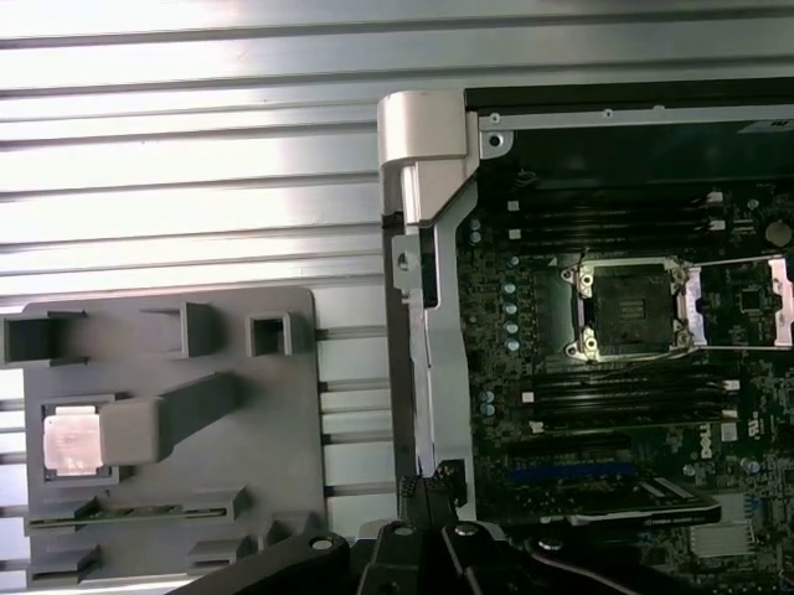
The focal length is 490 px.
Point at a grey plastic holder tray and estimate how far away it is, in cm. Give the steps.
Pixel: (108, 511)
Edge pixels: (27, 446), (319, 425)
Size in pixels = √((319 − 27)² + (446 − 425)²) = 293 px
Real size ≈ 21.8 cm
Distance from the camera = focal length × real size / size in pixels = 490 × 21.8 / 293 = 36.5 cm
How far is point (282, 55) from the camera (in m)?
0.38
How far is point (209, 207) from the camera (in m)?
0.38
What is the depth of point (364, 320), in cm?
37.7
